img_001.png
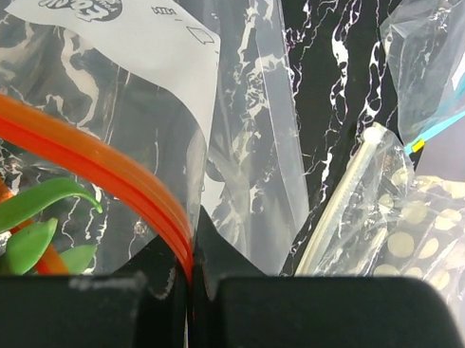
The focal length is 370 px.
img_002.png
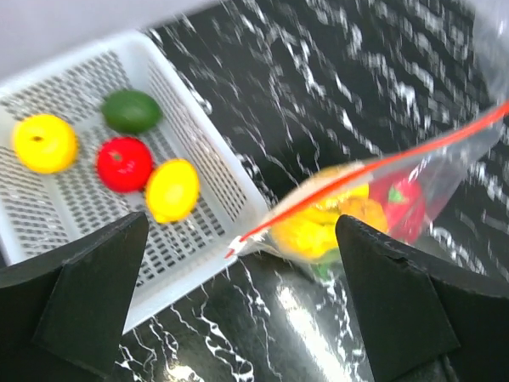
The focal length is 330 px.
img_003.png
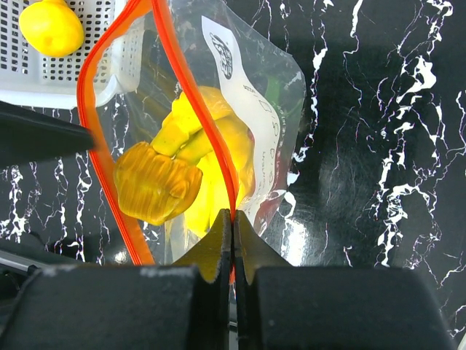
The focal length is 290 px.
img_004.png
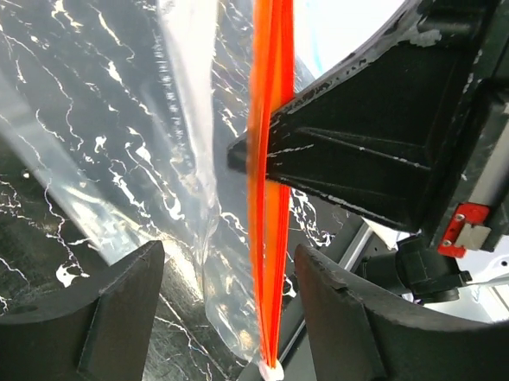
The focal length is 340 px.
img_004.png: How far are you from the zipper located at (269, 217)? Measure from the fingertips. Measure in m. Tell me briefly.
Estimated at 0.024 metres.
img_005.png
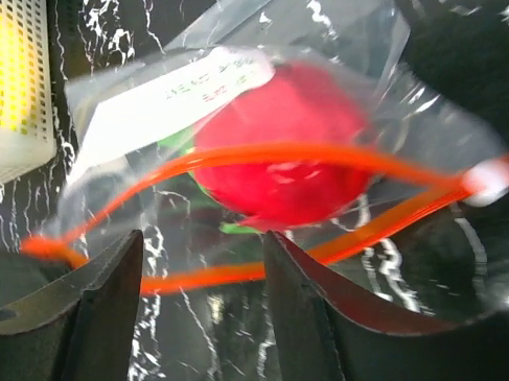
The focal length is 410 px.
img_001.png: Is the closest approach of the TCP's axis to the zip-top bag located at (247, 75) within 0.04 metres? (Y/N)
N
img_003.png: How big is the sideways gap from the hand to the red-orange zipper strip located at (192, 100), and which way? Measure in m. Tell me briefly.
Just about 0.017 metres left.
